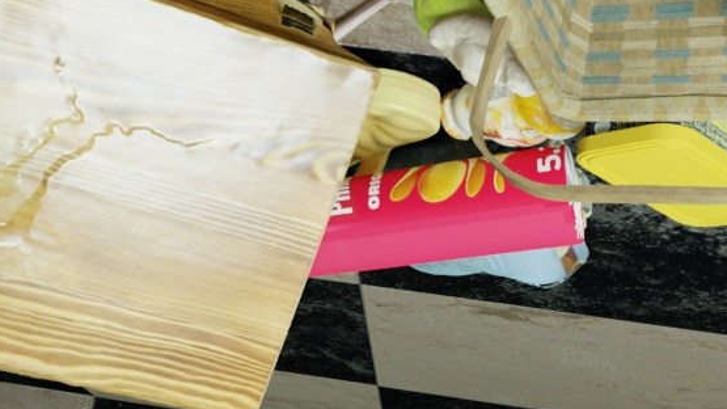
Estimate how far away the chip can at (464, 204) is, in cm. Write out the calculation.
Edge pixels: (319, 246), (584, 211)
Real size across the line of sight ≈ 18.5 cm
Size in pixels = √((584 - 319)² + (246 - 211)²) = 267 px
Focal length ≈ 1200 px
Distance from the camera = focal length · real size / size in pixels = 1200 · 18.5 / 267 = 83.1 cm
